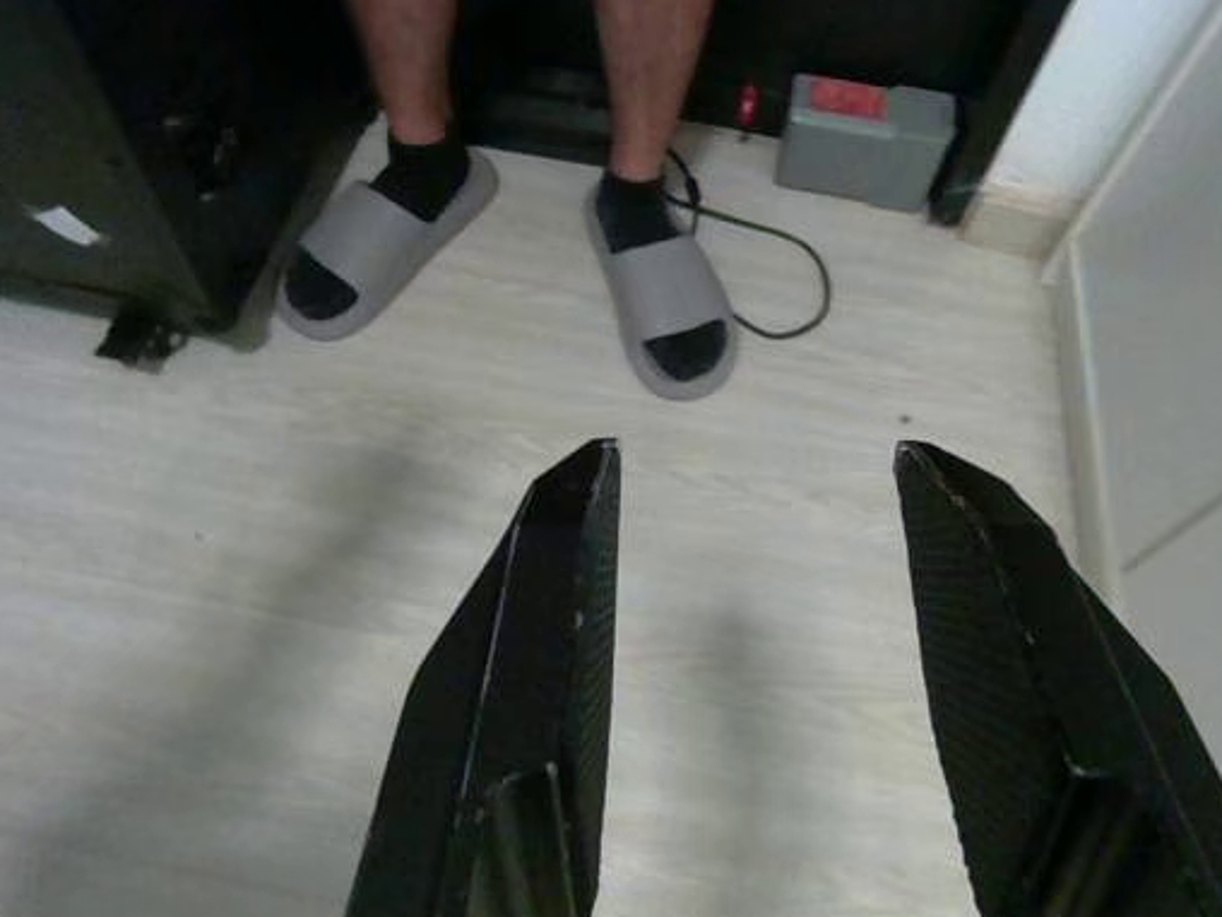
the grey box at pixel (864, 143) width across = 16.8 centimetres
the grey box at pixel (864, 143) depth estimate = 103.3 centimetres
